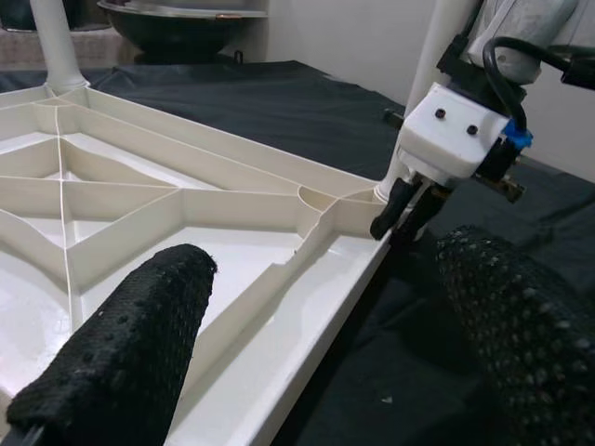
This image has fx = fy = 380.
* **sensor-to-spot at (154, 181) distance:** 12.6 inches
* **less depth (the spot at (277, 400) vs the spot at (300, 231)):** The spot at (277, 400)
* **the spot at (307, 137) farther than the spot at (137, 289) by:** 17.9 inches
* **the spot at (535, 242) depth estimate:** 14.3 inches
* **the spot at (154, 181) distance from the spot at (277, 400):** 8.6 inches
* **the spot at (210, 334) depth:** 8.0 inches
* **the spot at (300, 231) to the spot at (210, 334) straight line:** 5.6 inches
